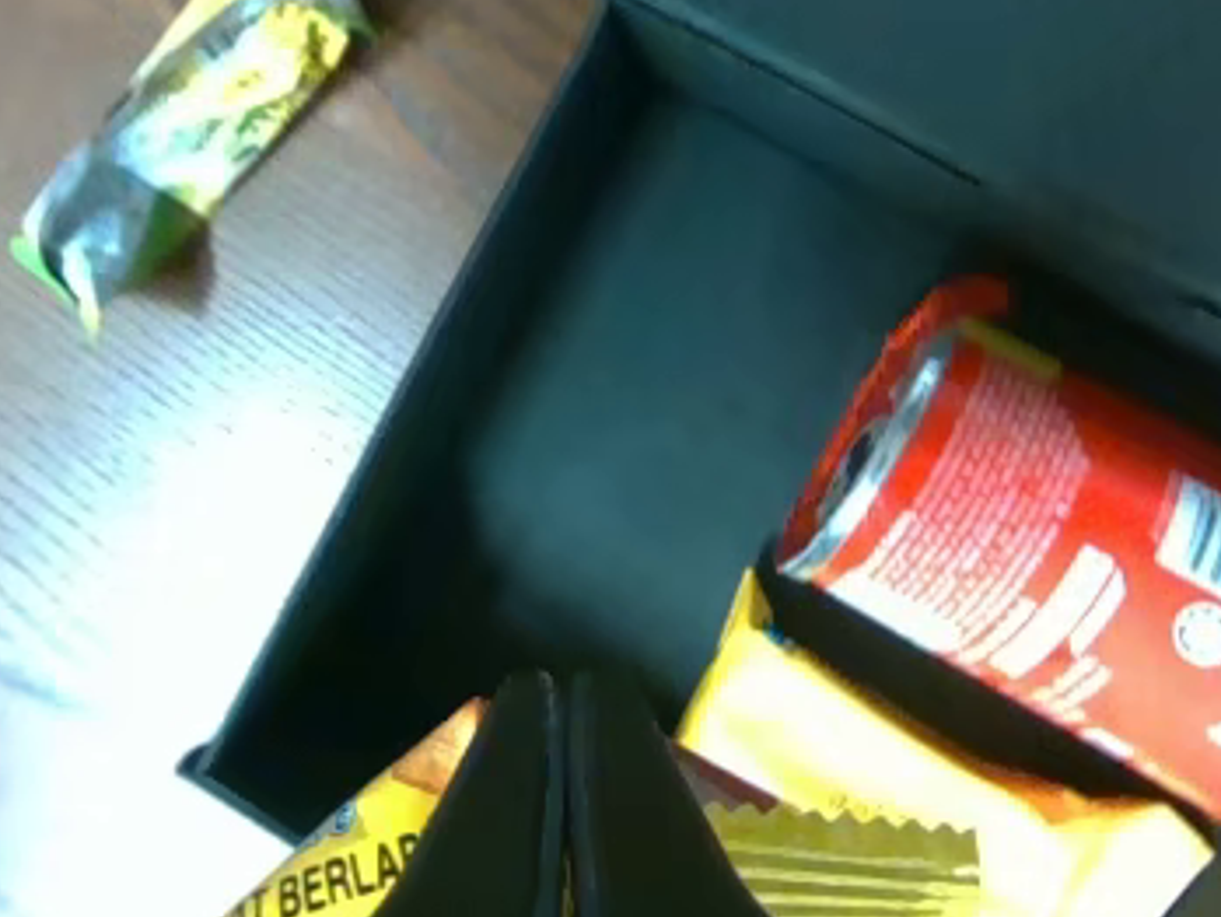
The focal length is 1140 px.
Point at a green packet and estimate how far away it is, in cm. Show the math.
Location: (253, 47)
Endpoints: (138, 70), (249, 166)
Size in the image = √((249 − 138)² + (166 − 70)²) = 147 px
True size ≈ 3.7 cm
Distance = focal length × true size ÷ size in the image = 1140 × 3.7 ÷ 147 = 28.7 cm
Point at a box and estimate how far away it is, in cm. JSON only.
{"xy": [1145, 8], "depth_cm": 20.8}
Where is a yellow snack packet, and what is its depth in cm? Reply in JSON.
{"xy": [1093, 862], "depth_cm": 24.2}
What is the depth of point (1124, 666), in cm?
20.9
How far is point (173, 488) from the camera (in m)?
0.318
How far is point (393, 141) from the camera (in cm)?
30.1
